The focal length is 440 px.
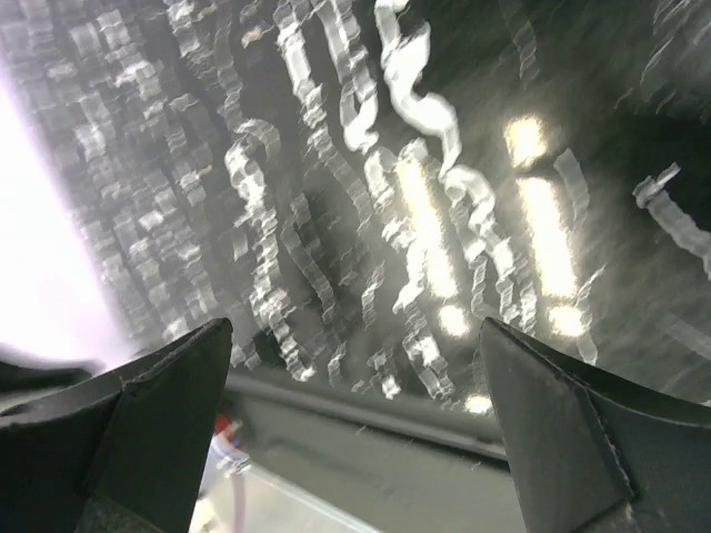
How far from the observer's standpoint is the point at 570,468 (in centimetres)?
8.8

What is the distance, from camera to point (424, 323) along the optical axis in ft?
0.88

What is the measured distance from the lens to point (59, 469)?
0.07 m

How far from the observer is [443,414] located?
0.943 ft

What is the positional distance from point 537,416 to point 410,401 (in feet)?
0.69

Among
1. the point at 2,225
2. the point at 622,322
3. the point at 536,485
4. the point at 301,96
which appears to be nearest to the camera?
the point at 536,485

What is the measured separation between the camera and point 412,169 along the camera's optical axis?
9.06 inches

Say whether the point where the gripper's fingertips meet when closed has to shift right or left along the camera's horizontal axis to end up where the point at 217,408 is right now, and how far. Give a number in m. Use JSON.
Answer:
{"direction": "left", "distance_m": 0.043}

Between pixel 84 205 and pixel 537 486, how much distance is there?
72.0cm

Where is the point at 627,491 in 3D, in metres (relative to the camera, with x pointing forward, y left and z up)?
(0.070, -0.043, -0.036)

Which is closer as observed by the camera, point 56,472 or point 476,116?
point 56,472

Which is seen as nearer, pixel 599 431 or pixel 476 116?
pixel 599 431

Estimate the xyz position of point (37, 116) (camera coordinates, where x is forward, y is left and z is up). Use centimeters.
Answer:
(63.8, 47.9, 23.1)

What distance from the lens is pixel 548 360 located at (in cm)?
10.4

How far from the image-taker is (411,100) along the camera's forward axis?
21.5 cm

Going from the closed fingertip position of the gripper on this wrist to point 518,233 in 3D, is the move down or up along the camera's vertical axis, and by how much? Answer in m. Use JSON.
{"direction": "up", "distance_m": 0.037}

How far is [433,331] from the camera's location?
0.868ft

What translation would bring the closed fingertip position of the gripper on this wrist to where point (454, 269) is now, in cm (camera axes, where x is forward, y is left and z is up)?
(8.7, -5.3, 2.0)

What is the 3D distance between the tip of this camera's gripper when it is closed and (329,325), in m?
0.19

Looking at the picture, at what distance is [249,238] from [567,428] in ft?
1.03

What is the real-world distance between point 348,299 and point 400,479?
0.16 metres

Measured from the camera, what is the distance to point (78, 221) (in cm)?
69.9

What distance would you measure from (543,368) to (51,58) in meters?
0.65

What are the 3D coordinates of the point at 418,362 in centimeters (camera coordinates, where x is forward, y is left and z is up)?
(28.5, -3.8, -6.0)

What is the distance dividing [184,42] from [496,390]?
13.00 inches

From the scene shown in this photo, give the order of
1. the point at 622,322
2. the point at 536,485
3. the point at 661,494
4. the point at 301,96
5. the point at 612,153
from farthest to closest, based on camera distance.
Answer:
the point at 301,96 → the point at 622,322 → the point at 612,153 → the point at 536,485 → the point at 661,494

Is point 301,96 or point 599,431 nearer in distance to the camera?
point 599,431
